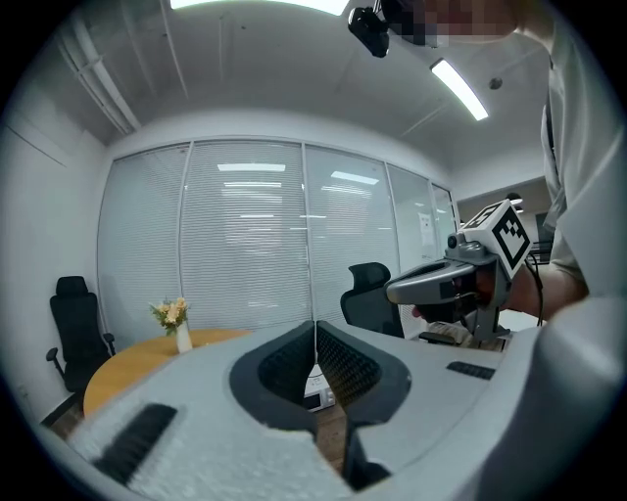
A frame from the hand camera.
[INFO] viewer distance to the spot at pixel (265,187) (feet): 3.9
[INFO] viewer distance to the spot at pixel (414,217) (feet): 5.8
[INFO] viewer distance to the spot at pixel (361,275) (feet): 2.8
[INFO] viewer distance to the spot at pixel (180,248) (feet): 3.1
[INFO] viewer distance to the spot at pixel (342,266) (feet): 4.4
[INFO] viewer distance to the spot at pixel (313,227) (feet): 4.3
